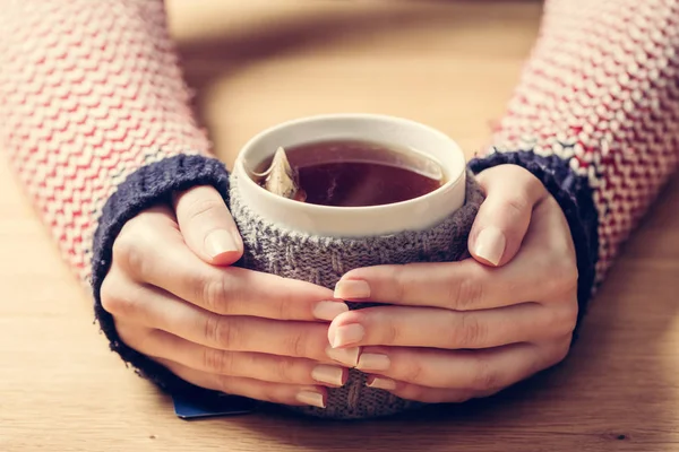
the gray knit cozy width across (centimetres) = 8
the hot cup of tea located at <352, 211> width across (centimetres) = 9
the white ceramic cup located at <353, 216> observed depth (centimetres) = 43
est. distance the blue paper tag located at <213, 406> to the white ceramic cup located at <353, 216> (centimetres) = 11
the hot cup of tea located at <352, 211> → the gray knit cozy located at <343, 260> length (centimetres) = 2
